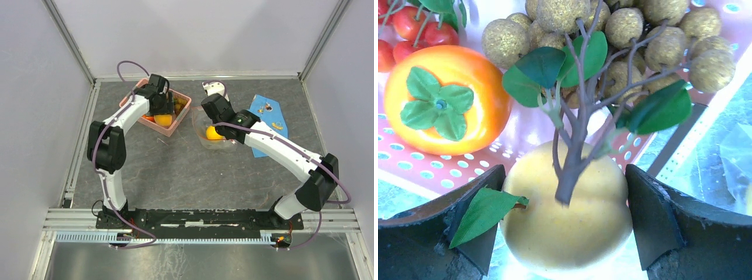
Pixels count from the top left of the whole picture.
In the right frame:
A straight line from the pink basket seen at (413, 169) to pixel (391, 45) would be one hundred seven millimetres long.
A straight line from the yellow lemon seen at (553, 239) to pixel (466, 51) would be one hundred thirty-three millimetres long.
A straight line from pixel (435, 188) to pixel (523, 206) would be eighty-three millimetres long.
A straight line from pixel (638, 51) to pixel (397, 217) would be one hundred forty-nine millimetres long.
